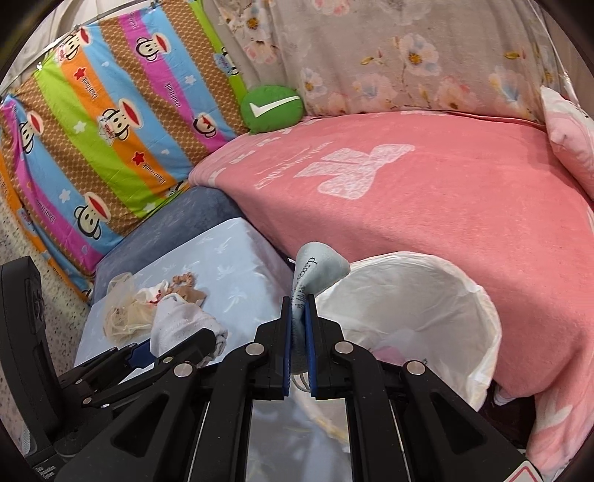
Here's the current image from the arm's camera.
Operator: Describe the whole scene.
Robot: A black gripper holds a piece of grey fabric in a bedroom. Behind it are a bed, a light blue surface with a small pile of cloth items, and an open bin. Patterned fabrics hang along the back and left side.
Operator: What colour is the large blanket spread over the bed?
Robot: The blanket is pink.
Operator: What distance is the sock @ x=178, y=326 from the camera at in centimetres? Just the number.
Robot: 14.3
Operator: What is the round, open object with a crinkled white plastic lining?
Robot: A lined trash bin.
